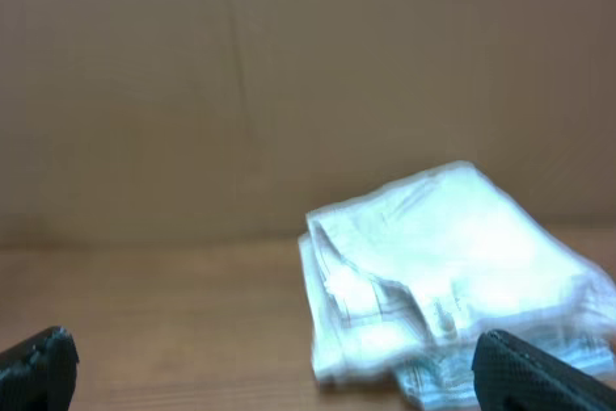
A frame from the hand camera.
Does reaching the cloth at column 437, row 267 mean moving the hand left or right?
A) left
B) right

B) right

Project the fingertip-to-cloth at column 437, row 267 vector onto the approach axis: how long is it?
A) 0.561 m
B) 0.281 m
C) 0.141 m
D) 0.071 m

B) 0.281 m

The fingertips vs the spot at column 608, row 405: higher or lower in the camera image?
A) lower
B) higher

B) higher

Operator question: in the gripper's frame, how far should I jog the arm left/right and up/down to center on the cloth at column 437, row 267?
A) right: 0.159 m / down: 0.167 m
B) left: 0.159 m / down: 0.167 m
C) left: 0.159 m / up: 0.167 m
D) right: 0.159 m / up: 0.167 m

A) right: 0.159 m / down: 0.167 m

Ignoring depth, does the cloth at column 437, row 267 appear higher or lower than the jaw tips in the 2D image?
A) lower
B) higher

B) higher

